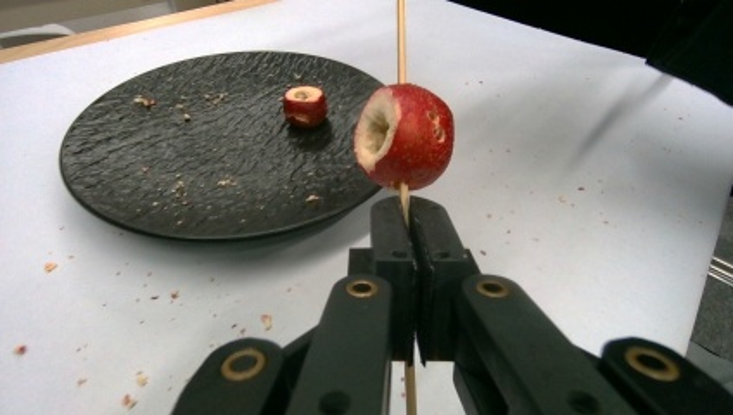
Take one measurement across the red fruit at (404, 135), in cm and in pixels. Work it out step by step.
Physical size ≈ 2.6 cm
Edges: (400, 184), (409, 85)
Apparent size = √((409 - 400)² + (184 - 85)²) = 99 px
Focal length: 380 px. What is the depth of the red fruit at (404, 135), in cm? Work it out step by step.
Distance from the camera = focal length × physical size / apparent size = 380 × 2.6 / 99 = 10.0 cm
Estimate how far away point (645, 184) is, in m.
0.253
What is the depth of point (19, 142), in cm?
24.6
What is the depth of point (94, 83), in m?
0.306
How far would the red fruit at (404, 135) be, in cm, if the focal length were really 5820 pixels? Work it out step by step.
Distance from the camera = focal length × physical size / apparent size = 5820 × 2.6 / 99 = 152.8 cm
